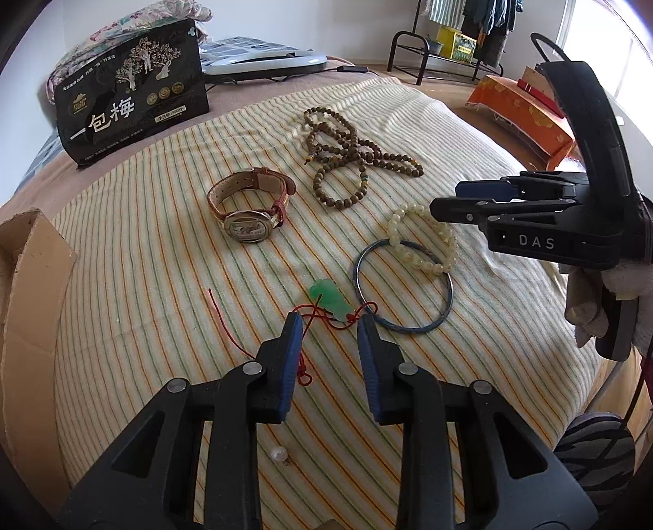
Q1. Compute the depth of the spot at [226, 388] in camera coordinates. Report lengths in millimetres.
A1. about 64 millimetres

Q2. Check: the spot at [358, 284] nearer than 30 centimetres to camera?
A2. yes

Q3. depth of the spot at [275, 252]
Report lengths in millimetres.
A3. about 162 millimetres

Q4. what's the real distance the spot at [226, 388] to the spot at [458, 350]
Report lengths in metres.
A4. about 0.133 metres

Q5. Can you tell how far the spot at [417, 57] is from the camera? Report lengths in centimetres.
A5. about 163.0 centimetres

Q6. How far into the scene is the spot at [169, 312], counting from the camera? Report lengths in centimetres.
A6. about 13.1 centimetres

